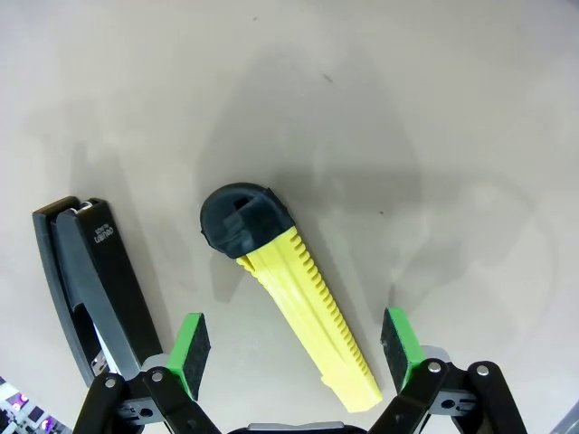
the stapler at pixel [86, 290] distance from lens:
14.0 cm
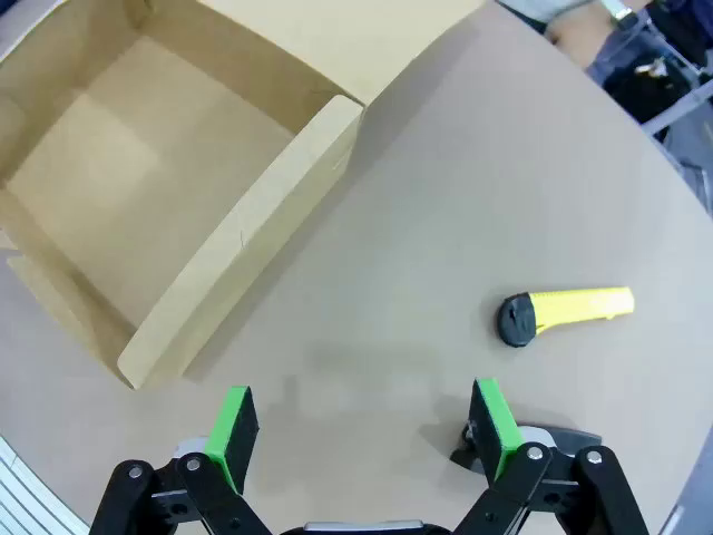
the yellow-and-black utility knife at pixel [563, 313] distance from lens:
27.6 cm
